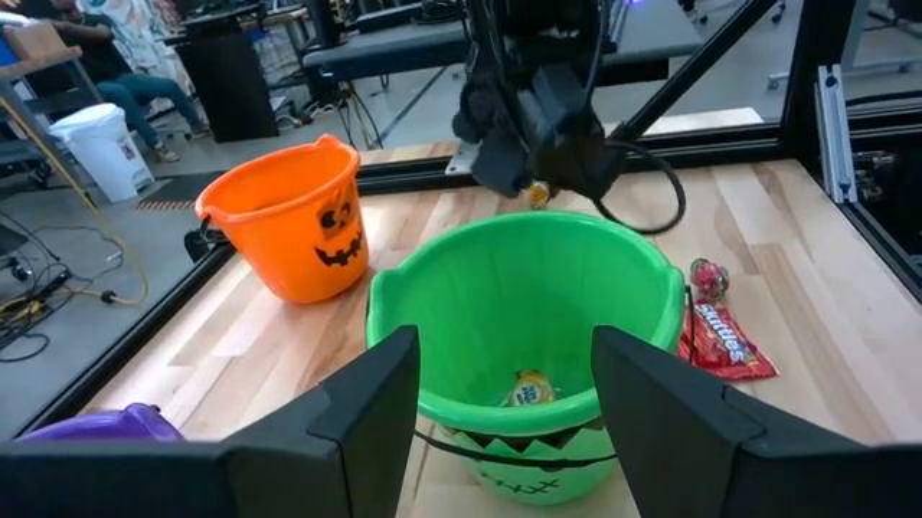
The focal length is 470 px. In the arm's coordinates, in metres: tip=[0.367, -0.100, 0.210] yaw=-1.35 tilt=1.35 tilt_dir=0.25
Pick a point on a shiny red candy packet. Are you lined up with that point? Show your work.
Shiny red candy packet: pixel (718, 350)
Going straight down, the gripper lands: below the image
Offset right in the image ≈ 0.150 m
Offset up in the image ≈ 0.171 m
Image right, in the arm's axes = (cos(yaw), sin(yaw)) = (cos(-1.35), sin(-1.35)) = (0.219, -0.976)
Image up, in the arm's axes = (-sin(yaw), cos(yaw)) = (0.976, 0.219)
Move = offset right * image right + offset up * image up = 0.150 * (0.219, -0.976) + 0.171 * (0.976, 0.219) = (0.200, -0.109) m
Target = tip + move = (0.367, -0.100) + (0.200, -0.109) = (0.567, -0.209) m
Distance to move = sqrt(0.200^2 + (-0.109)^2) = 0.228 m
Lined up (within 0.02 m)? 0.228 >= 0.02, so no
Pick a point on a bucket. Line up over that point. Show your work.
Bucket: pixel (283, 235)
Going straight down, the gripper lands: below the image
Offset right in the image ≈ -0.197 m
Offset up in the image ≈ 0.295 m
Image right, in the arm's axes = (cos(yaw), sin(yaw)) = (cos(-1.35), sin(-1.35)) = (0.219, -0.976)
Image up, in the arm's axes = (-sin(yaw), cos(yaw)) = (0.976, 0.219)
Move = offset right * image right + offset up * image up = -0.197 * (0.219, -0.976) + 0.295 * (0.976, 0.219) = (0.245, 0.257) m
Target = tip + move = (0.367, -0.100) + (0.245, 0.257) = (0.612, 0.157) m
Distance to move = sqrt(0.245^2 + 0.257^2) = 0.355 m
Lined up before the move (within 0.02 m)? 0.355 >= 0.02, so no
